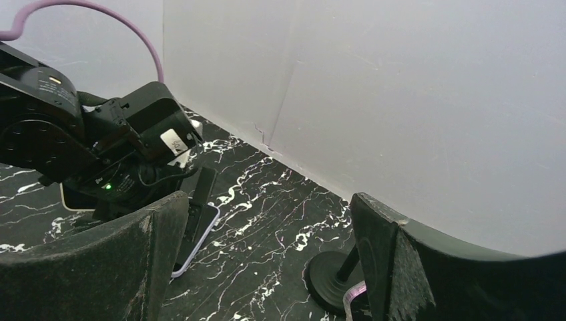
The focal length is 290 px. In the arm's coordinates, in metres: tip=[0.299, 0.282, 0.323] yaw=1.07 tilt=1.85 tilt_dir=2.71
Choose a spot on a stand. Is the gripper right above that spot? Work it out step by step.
Stand: at (333, 273)
Spot straight below the gripper: below the image
Error right in the image ≈ 0.160 m
Error up in the image ≈ 0.179 m
Image right, in the arm's axes = (cos(yaw), sin(yaw)) = (cos(1.07), sin(1.07)) = (0.480, 0.877)
Image up, in the arm's axes = (-sin(yaw), cos(yaw)) = (-0.877, 0.480)
Move = error right × image right + error up × image up = 0.160 × (0.480, 0.877) + 0.179 × (-0.877, 0.480) = (-0.080, 0.226) m
Target = tip + move = (0.299, 0.282) + (-0.080, 0.226) = (0.219, 0.508) m
Distance to move = √((-0.080)² + 0.226²) = 0.240 m
Lined up (within 0.02 m)? 0.240 ≥ 0.02, so no
